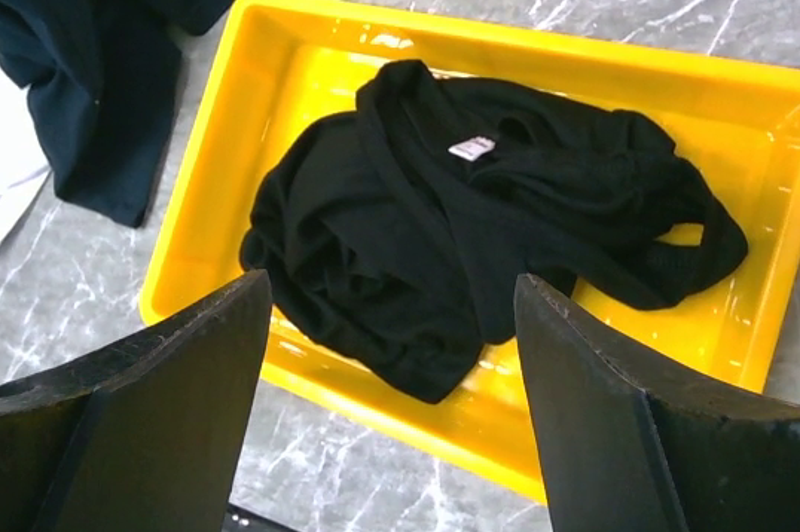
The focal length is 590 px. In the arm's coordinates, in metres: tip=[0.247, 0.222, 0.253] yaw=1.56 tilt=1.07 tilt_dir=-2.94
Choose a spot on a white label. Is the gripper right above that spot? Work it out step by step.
White label: at (476, 146)
Spot straight below the gripper: (544, 302)
Offset right in the picture: about -0.027 m
Offset up in the picture: about 0.088 m
Picture right, in the arm's axes = (cos(yaw), sin(yaw)) = (cos(1.56), sin(1.56)) = (0.011, 1.000)
Picture up, in the arm's axes = (-sin(yaw), cos(yaw)) = (-1.000, 0.011)
Move = offset right * picture right + offset up * picture up = -0.027 * (0.011, 1.000) + 0.088 * (-1.000, 0.011) = (-0.088, -0.026) m
New position = tip + move = (0.247, 0.222) + (-0.088, -0.026) = (0.159, 0.196) m
Distance to move = sqrt((-0.088)^2 + (-0.026)^2) = 0.092 m
Lined up (within 0.02 m)? 0.092 >= 0.02, so no
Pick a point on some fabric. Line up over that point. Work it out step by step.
Fabric: at (393, 242)
Spot straight below the gripper: (544, 302)
Offset right in the picture: about -0.078 m
Offset up in the picture: about 0.034 m
Picture right, in the arm's axes = (cos(yaw), sin(yaw)) = (cos(1.56), sin(1.56)) = (0.011, 1.000)
Picture up, in the arm's axes = (-sin(yaw), cos(yaw)) = (-1.000, 0.011)
Move = offset right * picture right + offset up * picture up = -0.078 * (0.011, 1.000) + 0.034 * (-1.000, 0.011) = (-0.035, -0.078) m
New position = tip + move = (0.247, 0.222) + (-0.035, -0.078) = (0.212, 0.144) m
Distance to move = sqrt((-0.035)^2 + (-0.078)^2) = 0.085 m
Already lined up (within 0.02 m)? 0.085 >= 0.02, so no
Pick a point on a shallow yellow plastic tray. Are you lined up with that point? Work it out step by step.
Shallow yellow plastic tray: at (757, 124)
Spot straight below the gripper: (544, 302)
Offset right in the picture: about 0.125 m
Offset up in the picture: about 0.100 m
Picture right, in the arm's axes = (cos(yaw), sin(yaw)) = (cos(1.56), sin(1.56)) = (0.011, 1.000)
Picture up, in the arm's axes = (-sin(yaw), cos(yaw)) = (-1.000, 0.011)
Move = offset right * picture right + offset up * picture up = 0.125 * (0.011, 1.000) + 0.100 * (-1.000, 0.011) = (-0.099, 0.126) m
New position = tip + move = (0.247, 0.222) + (-0.099, 0.126) = (0.148, 0.348) m
Distance to move = sqrt((-0.099)^2 + 0.126^2) = 0.160 m
Lined up (within 0.02 m)? 0.160 >= 0.02, so no
